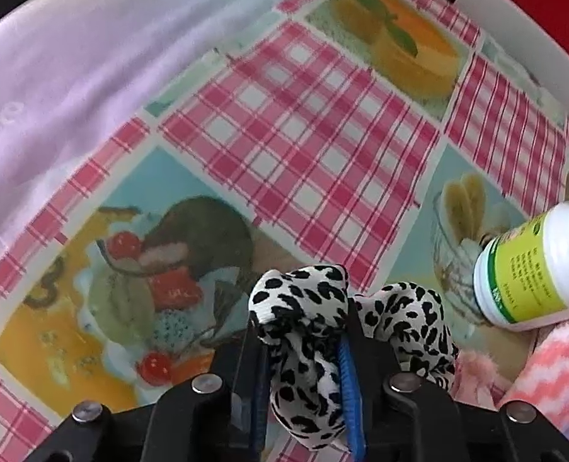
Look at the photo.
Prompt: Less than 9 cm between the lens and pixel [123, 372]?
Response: Nope.

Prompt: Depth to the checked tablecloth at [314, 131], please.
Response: Roughly 19.2 cm.

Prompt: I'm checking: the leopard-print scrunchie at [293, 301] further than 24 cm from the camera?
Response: Nope.

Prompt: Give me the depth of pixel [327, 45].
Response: Roughly 22.0 cm.

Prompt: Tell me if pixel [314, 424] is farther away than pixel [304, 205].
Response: Nope.

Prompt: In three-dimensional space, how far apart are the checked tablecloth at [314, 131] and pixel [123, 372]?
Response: Roughly 14.3 cm.

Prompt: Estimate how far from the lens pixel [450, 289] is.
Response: Roughly 19.2 cm.

